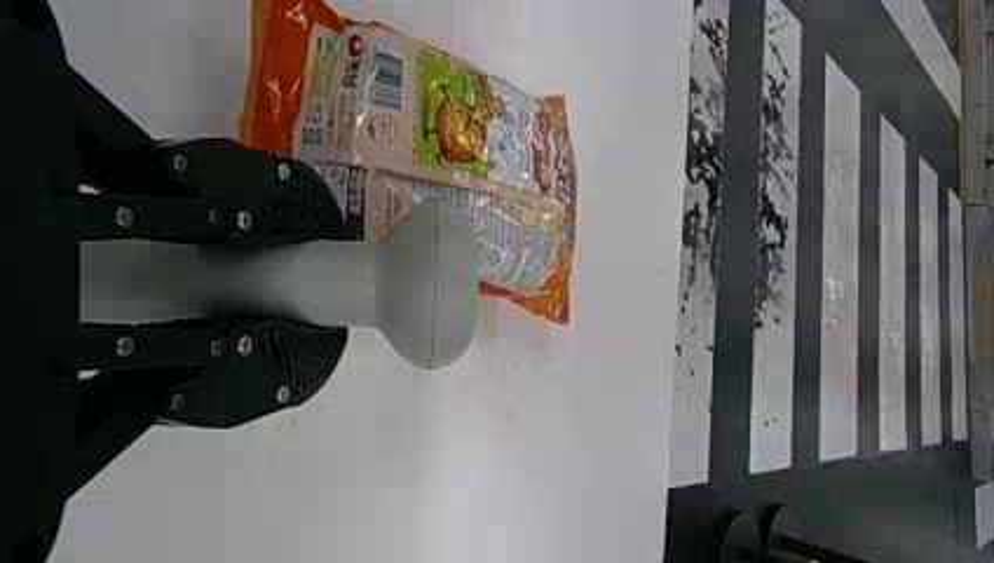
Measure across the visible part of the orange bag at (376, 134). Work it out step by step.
Real span ≈ 21.3 cm
Opposite edges: (250, 82), (575, 217)
Apparent span = √((575 - 250)² + (217 - 82)²) = 352 px
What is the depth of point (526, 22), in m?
0.427
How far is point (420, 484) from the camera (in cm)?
34.5
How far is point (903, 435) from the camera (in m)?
3.466
